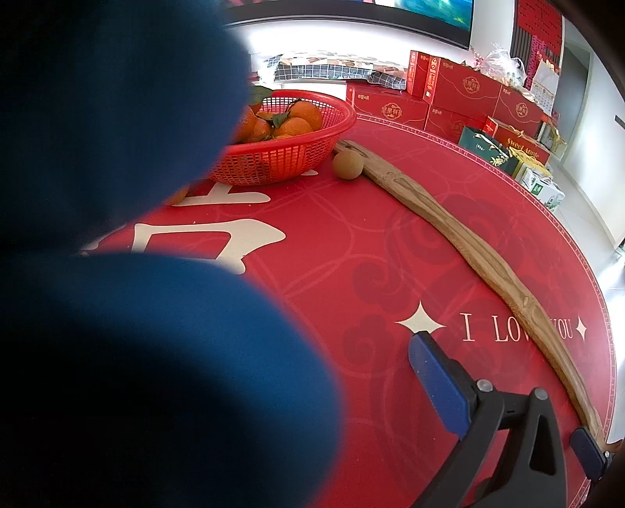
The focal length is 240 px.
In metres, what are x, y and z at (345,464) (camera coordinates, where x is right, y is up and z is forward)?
(0.017, -0.084, 0.076)

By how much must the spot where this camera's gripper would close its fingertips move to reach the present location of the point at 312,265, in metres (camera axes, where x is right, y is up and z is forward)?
(0.003, 0.036, 0.007)

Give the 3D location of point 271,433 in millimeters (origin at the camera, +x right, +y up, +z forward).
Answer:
(-14, -66, 78)

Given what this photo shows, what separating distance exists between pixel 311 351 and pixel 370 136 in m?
0.246

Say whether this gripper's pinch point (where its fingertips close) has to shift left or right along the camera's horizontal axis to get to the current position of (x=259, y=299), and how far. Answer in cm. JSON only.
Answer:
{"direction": "left", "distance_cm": 2.4}

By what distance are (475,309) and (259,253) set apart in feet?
0.447

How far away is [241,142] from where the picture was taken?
0.536ft

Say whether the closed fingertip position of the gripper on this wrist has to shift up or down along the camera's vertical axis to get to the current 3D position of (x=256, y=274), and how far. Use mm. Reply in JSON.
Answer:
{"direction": "up", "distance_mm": 30}

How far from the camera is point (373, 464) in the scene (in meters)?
0.075

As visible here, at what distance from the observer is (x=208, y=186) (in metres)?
0.186

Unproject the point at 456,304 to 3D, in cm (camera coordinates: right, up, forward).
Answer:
(8.8, -2.2, 12.0)

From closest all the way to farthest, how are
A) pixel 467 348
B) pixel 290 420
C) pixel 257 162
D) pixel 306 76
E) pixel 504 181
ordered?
pixel 290 420, pixel 467 348, pixel 257 162, pixel 504 181, pixel 306 76

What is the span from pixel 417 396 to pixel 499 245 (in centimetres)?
14.0

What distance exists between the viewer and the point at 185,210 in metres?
0.169

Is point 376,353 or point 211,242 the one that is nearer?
point 376,353

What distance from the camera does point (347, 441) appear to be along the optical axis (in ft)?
0.272

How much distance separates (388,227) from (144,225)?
187 millimetres

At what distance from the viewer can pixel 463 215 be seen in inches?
6.53

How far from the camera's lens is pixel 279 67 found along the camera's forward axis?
3.171 feet

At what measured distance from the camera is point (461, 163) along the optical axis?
22.3 centimetres

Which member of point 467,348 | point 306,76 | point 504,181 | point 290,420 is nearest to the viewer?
point 290,420

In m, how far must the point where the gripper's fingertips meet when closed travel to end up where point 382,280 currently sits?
0.051

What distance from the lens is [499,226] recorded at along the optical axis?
0.528ft

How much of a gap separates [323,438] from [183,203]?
0.189 m

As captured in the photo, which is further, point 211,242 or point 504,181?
point 504,181

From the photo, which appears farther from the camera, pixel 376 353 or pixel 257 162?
pixel 257 162
